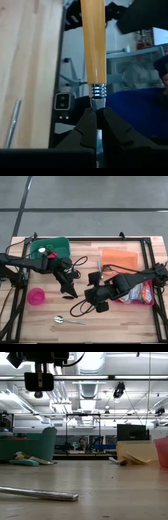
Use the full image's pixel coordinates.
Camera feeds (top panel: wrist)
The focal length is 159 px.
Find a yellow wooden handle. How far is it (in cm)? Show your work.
Pixel: (93, 41)
Opposite edges: (83, 41), (105, 40)
Size in the image = sqrt((105 - 83)^2 + (41 - 40)^2) = 22 px
True size ≈ 1.5 cm
Distance from the camera = focal length * true size / size in the image = 159 * 1.5 / 22 = 10.8 cm
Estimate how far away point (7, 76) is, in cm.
30.5
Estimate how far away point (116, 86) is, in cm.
147.7
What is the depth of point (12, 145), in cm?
30.1
